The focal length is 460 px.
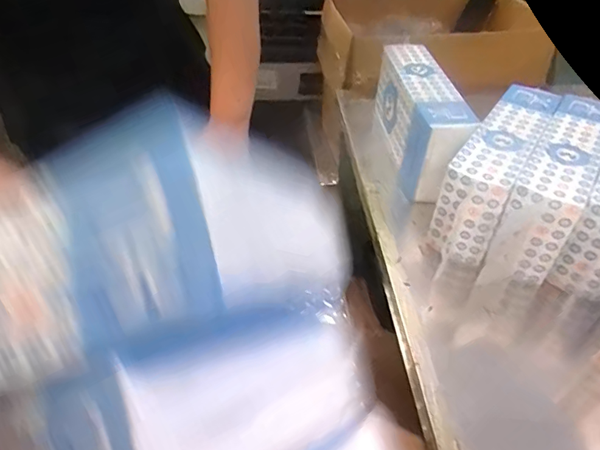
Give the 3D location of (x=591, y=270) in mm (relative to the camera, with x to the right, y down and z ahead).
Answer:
(397, 62, 625)

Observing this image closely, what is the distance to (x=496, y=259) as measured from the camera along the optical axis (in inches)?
25.73

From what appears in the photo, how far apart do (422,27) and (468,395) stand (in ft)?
3.114

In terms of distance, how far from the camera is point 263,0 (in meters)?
1.466

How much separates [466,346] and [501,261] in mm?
192

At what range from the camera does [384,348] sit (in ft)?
4.108

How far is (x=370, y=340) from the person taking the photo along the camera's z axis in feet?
4.082

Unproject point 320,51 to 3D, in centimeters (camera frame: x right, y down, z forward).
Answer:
(6.6, -54.3, 143.2)

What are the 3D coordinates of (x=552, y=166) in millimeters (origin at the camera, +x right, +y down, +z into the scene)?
(355, -82, 643)

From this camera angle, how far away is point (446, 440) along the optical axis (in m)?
0.512

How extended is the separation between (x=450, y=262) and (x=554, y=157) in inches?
8.44

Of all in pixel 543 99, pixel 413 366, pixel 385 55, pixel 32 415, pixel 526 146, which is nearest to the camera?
pixel 32 415

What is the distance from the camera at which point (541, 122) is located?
0.731m

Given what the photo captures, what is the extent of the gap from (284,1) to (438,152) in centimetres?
98.8

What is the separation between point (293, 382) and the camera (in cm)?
27.6

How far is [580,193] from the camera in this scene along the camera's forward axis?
1.958 feet

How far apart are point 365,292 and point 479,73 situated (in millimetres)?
687

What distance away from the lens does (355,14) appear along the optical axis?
1.394m

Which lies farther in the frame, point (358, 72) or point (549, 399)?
point (358, 72)

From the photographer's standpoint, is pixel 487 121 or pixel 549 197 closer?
pixel 549 197

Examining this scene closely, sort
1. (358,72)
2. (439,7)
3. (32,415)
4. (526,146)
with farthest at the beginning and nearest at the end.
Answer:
(439,7) → (358,72) → (526,146) → (32,415)

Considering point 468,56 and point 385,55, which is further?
point 468,56

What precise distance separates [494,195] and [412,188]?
207mm
